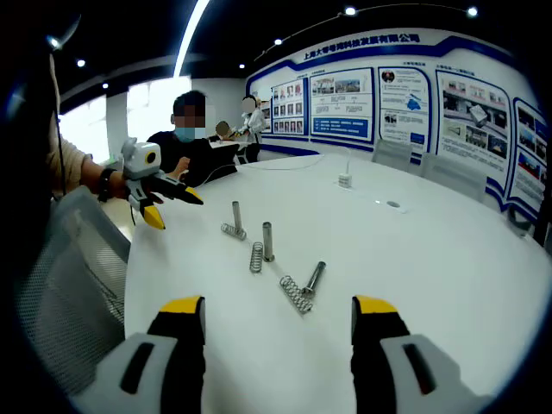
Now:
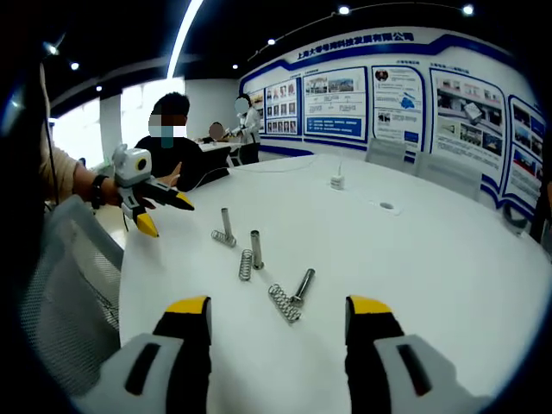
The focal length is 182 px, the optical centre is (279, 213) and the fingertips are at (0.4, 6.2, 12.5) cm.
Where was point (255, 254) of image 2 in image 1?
[266, 247]
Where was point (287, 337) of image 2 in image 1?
[296, 330]
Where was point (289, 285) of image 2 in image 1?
[300, 277]
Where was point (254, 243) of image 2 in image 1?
[266, 235]
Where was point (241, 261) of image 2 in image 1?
[251, 254]
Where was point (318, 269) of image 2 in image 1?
[328, 262]
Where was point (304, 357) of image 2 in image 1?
[314, 350]
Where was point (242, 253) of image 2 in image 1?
[253, 245]
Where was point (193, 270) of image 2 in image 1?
[202, 262]
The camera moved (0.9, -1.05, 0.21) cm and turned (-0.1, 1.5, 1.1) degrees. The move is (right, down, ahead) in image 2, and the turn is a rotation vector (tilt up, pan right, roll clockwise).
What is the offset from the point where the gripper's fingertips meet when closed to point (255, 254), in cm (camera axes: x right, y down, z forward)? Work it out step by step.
Match in image 1: (266, 247)
Lens distortion: small
Without the rotation = (266, 247) rotated by (0.1, -1.5, -1.1) degrees = (262, 247)
Parallax in x = 262 - 255 = 7 px, too small to triangulate
Estimated depth: about 23.8 cm
Right of the camera: about -3.1 cm
Down from the camera: about 5.6 cm
Offset = (right, down, depth) - fingertips = (-3.1, 5.6, 23.8) - (0.4, 6.2, 12.5) = (-3.5, -0.6, 11.3) cm
Is that point where the fingertips would close? no
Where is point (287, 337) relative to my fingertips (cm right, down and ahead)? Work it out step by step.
Match in image 1: (296, 330)
Lens distortion: too large to triangulate
Estimated depth: about 15.2 cm
Right of the camera: about 0.8 cm
Down from the camera: about 12.5 cm
Offset = (right, down, depth) - fingertips = (0.8, 12.5, 15.2) - (0.4, 6.2, 12.5) = (0.4, 6.3, 2.7) cm
Is that point where the fingertips would close? no
